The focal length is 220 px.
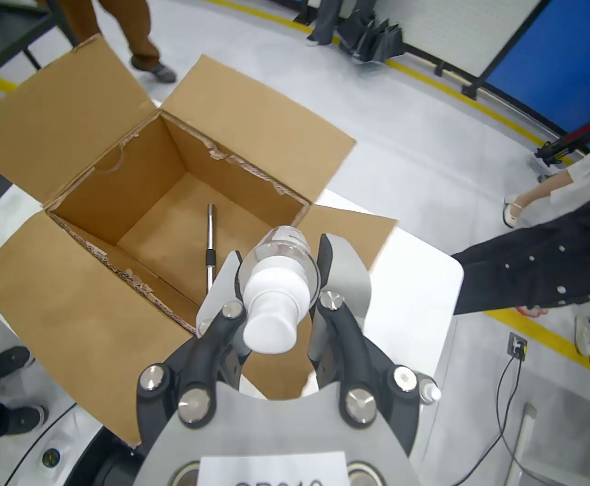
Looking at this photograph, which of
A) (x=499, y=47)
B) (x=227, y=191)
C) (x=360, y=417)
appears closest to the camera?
(x=360, y=417)

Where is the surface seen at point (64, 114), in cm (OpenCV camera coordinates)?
(-30.8, -17.2, 26.5)

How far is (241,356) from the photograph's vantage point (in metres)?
0.09

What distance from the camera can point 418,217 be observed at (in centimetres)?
132.7

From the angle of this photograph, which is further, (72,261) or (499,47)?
(499,47)

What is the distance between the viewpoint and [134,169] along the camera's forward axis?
1.215ft

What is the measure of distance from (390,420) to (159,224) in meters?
0.49

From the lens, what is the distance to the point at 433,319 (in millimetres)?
453

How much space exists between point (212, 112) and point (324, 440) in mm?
416

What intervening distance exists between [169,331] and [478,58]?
2.57 meters

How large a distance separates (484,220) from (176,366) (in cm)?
183.4

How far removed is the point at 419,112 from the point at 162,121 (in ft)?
6.27

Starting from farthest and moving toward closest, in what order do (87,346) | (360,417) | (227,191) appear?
(227,191) → (87,346) → (360,417)

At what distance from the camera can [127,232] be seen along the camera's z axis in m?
0.43

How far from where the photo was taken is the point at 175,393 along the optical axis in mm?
66

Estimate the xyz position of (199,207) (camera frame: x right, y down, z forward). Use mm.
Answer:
(-200, -69, 459)

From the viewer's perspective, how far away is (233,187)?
0.42 m

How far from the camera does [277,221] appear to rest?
0.44 metres

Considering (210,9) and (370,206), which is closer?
(370,206)

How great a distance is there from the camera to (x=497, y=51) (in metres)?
1.49

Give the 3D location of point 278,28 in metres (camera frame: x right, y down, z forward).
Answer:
(-0.139, -1.805, 1.768)

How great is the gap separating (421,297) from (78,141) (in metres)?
0.65
